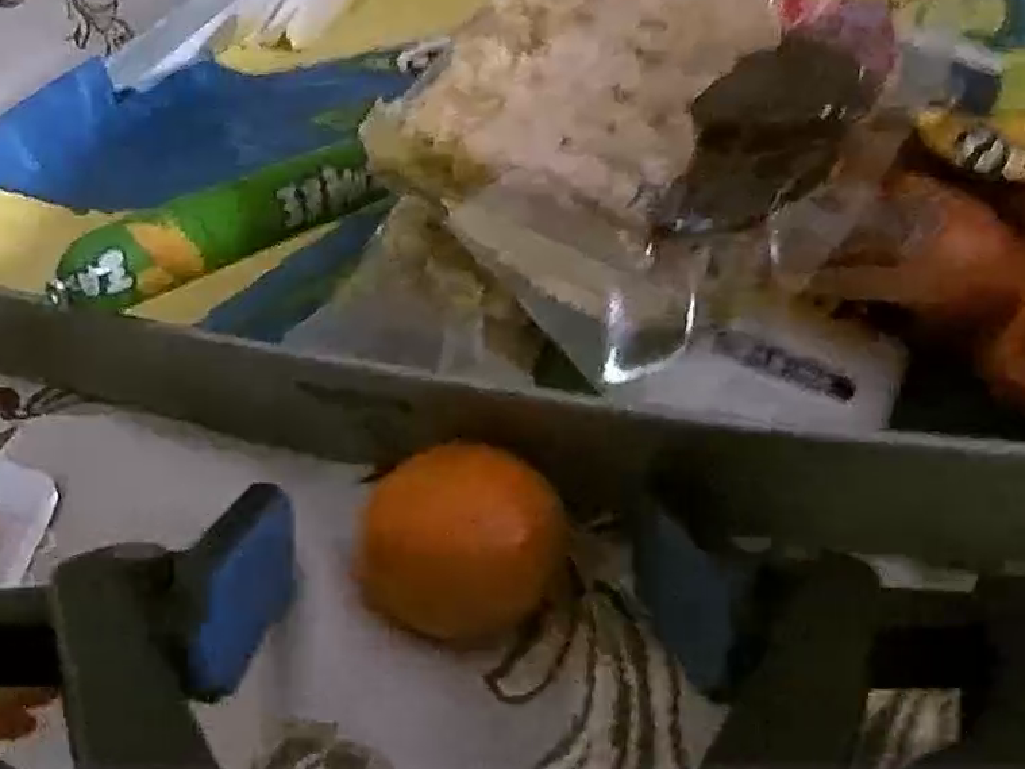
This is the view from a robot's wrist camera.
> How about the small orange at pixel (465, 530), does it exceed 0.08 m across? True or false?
False
